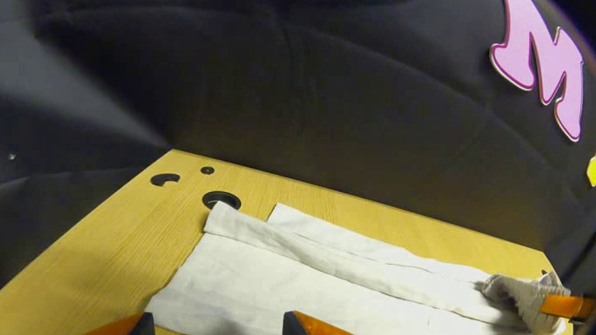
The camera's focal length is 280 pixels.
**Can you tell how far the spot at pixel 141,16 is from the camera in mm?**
Its depth is about 279 millimeters.

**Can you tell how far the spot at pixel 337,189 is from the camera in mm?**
Its depth is about 485 millimeters.

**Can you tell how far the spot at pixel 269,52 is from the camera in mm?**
Its depth is about 328 millimeters.

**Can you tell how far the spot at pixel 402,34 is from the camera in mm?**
Its depth is about 298 millimeters.

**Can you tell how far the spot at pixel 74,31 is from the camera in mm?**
Its depth is about 269 millimeters.

